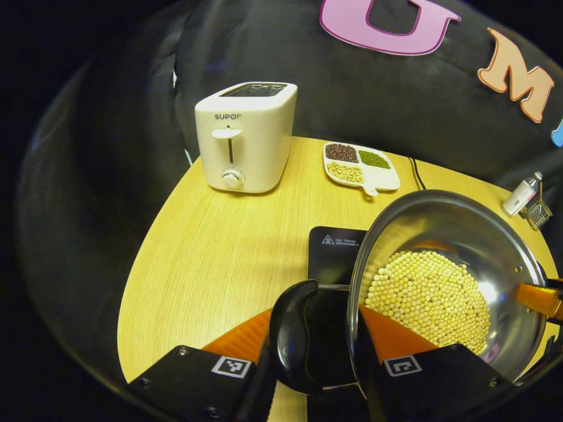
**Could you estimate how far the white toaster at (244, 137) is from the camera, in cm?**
23 cm

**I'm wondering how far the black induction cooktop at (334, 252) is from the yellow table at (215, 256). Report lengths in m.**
0.14 m

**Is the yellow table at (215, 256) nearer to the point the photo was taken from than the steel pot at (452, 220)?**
no

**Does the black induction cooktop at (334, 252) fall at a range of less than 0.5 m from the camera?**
yes

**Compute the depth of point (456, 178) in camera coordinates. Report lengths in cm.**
41 cm

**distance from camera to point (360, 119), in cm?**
39 cm

